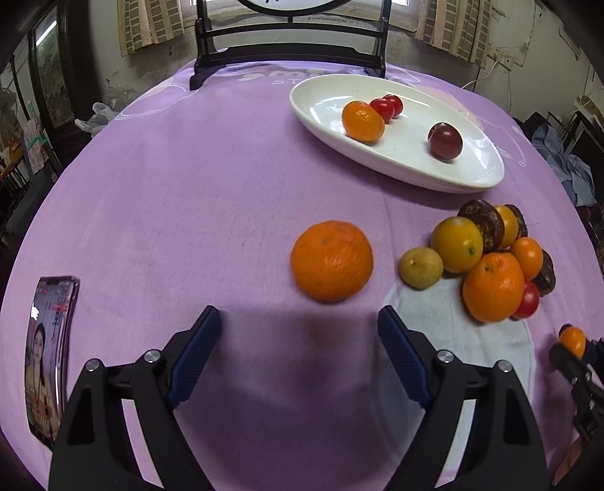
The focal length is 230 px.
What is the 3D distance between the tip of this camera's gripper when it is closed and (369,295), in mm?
43

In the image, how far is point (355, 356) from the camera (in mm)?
112

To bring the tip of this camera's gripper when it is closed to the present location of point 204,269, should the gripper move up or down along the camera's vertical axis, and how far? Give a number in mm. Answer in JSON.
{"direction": "up", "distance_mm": 22}

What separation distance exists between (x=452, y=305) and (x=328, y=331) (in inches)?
3.36

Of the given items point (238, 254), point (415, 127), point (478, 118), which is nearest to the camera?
point (238, 254)

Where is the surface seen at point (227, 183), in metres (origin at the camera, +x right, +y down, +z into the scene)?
(-0.056, -0.052, 0.174)

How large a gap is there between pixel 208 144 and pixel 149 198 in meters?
0.082

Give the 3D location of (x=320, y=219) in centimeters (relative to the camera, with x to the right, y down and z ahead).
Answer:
(1.5, -2.0, 15.8)

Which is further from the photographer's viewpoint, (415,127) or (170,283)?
(415,127)

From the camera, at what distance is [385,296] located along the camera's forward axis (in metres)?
0.130

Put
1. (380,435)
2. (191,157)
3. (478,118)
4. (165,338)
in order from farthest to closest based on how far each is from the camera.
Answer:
1. (478,118)
2. (191,157)
3. (165,338)
4. (380,435)

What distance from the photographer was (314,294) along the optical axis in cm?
11.5

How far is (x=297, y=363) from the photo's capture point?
0.110 meters

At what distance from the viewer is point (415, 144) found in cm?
21.2

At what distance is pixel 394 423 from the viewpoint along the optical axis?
0.090 m

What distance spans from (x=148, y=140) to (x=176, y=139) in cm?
4.5

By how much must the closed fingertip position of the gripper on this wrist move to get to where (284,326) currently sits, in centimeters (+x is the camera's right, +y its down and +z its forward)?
(-0.7, 0.7, -1.0)

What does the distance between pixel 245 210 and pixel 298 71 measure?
0.345 m

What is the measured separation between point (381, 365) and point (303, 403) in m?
0.046

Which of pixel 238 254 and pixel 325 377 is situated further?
pixel 238 254

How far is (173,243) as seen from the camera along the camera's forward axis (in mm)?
144

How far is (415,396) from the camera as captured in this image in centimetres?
6.1

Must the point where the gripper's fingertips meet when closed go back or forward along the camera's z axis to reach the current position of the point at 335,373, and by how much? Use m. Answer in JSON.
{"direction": "back", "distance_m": 0.023}

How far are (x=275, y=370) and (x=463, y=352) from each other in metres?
0.116

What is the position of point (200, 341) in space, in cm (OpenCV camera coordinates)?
(-4.3, 4.1, 9.0)

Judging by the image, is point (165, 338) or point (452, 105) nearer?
point (165, 338)

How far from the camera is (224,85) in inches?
11.92
